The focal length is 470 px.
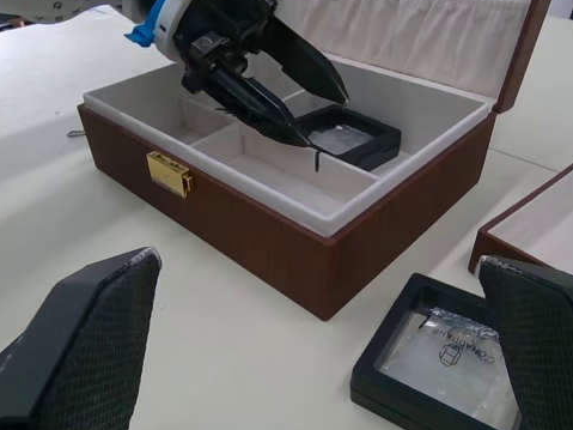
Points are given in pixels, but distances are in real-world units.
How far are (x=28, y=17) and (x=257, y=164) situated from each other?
0.170m

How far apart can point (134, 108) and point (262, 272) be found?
178 mm

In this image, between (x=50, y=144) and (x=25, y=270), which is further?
(x=50, y=144)

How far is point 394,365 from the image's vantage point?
0.651 ft

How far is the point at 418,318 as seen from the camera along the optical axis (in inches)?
8.64

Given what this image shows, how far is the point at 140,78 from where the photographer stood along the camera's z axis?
345 millimetres

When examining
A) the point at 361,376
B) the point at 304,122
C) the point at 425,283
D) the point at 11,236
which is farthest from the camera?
the point at 304,122

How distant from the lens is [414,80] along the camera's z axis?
32.3 centimetres

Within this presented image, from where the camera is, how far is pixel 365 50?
363 millimetres

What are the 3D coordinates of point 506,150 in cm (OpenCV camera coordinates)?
(16.7, -4.9, 35.6)

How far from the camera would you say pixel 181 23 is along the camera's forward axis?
28.1 centimetres

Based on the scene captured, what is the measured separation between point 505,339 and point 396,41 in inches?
11.62

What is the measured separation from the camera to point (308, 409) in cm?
19.3

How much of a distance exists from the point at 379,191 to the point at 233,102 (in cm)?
11.7

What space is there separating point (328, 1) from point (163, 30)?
0.497 feet

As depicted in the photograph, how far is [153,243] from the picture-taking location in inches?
11.14

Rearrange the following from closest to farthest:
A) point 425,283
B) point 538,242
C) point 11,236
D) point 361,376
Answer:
point 361,376 < point 425,283 < point 538,242 < point 11,236

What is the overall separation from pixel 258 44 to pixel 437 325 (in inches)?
8.67

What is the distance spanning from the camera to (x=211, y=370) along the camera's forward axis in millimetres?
209

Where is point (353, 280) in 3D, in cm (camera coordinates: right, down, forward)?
(3.3, 3.3, 23.3)

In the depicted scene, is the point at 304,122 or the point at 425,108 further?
the point at 304,122

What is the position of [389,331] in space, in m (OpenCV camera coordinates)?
(0.045, 0.051, 0.205)

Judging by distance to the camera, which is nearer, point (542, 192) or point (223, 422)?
point (223, 422)
